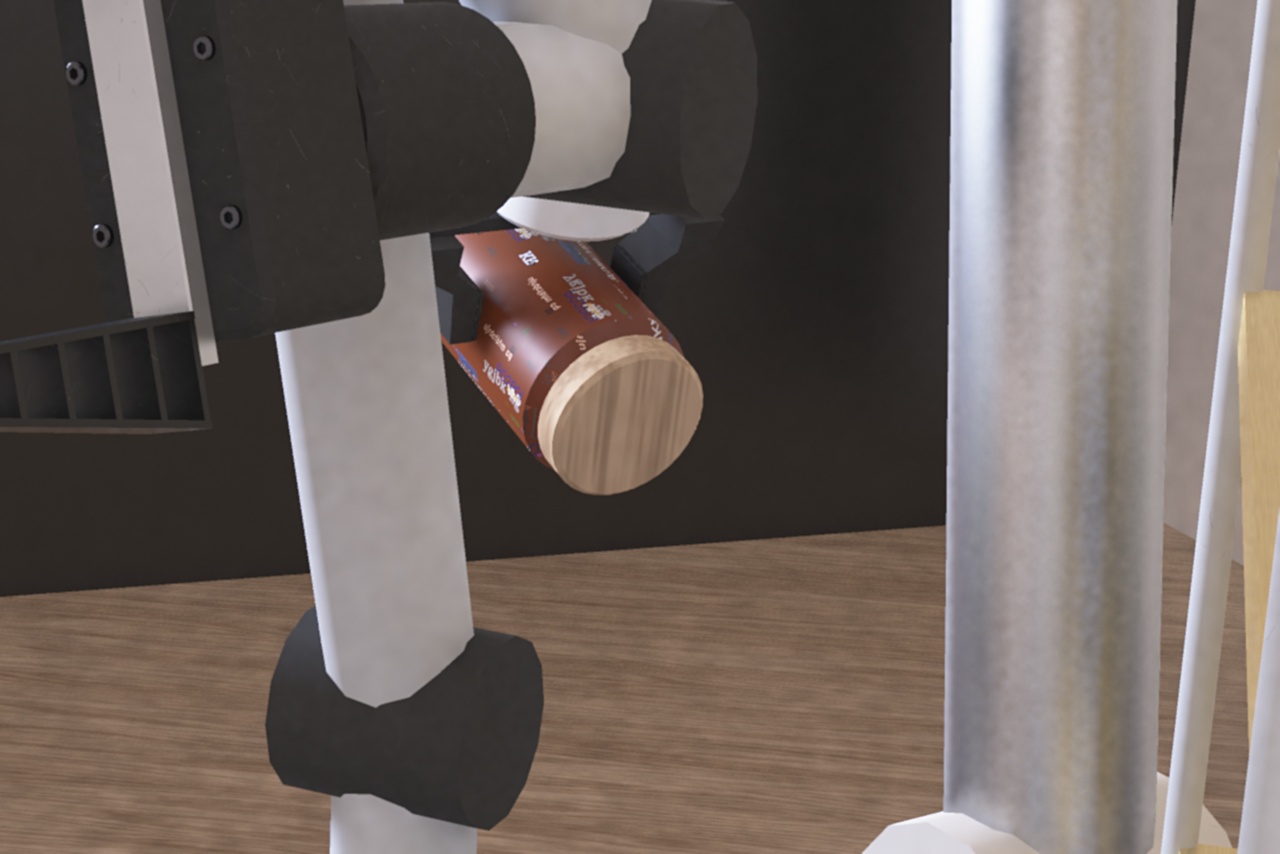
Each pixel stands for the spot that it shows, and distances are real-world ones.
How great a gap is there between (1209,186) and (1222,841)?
3797 mm

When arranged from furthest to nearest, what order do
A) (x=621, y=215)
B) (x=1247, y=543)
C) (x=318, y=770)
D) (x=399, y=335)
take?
(x=621, y=215) → (x=318, y=770) → (x=399, y=335) → (x=1247, y=543)

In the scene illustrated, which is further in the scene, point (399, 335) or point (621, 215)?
point (621, 215)

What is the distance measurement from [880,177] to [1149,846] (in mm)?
3601

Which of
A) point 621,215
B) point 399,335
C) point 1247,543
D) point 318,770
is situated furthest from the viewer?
point 621,215

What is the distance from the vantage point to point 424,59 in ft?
1.803

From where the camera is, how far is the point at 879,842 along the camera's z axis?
744mm

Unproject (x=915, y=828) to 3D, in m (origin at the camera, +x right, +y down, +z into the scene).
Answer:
(0.080, 0.117, 0.729)

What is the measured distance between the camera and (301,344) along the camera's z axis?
2.086ft

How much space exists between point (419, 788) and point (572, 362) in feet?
0.791

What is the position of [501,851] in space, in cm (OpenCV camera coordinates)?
(-17.2, 52.6, 310.4)

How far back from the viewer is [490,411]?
412.8 cm

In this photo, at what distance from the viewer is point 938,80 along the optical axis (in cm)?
427.3

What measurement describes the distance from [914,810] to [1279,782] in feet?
10.036

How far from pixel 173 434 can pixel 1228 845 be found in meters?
3.320

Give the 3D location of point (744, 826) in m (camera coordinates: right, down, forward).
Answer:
(0.134, 0.512, 3.212)

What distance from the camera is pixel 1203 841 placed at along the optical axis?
743 mm

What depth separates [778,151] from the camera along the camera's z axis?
13.769ft

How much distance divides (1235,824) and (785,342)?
1.318m

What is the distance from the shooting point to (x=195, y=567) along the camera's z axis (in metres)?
4.010

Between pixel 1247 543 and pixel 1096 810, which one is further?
pixel 1096 810

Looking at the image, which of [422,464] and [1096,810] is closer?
[422,464]

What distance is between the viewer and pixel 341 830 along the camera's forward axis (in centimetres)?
71.1
